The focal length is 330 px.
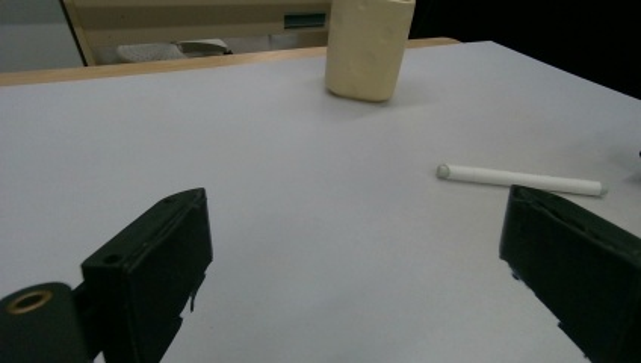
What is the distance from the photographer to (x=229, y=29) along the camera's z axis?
1395 mm

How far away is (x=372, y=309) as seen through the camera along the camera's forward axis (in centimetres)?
18.6

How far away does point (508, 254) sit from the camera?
0.289ft

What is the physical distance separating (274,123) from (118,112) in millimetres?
154

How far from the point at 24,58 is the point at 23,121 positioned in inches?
44.78

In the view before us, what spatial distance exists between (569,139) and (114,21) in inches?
55.96

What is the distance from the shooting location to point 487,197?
0.894 ft

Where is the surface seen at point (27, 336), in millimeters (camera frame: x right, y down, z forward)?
(-45, 24, 50)

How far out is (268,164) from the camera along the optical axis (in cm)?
28.0

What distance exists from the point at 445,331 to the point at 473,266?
55 millimetres

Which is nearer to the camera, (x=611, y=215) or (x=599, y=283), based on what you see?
(x=599, y=283)

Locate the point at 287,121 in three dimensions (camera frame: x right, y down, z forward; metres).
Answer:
(-0.034, -0.062, 0.338)

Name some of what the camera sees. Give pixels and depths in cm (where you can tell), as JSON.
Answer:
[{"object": "pen", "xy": [520, 180]}, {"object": "cup", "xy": [371, 46], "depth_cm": 33.6}]

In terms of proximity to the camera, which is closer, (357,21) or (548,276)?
(548,276)

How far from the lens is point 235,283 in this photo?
0.19 meters

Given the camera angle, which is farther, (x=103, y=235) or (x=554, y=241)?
(x=103, y=235)

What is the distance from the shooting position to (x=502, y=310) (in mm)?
192

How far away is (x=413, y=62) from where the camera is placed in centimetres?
50.9
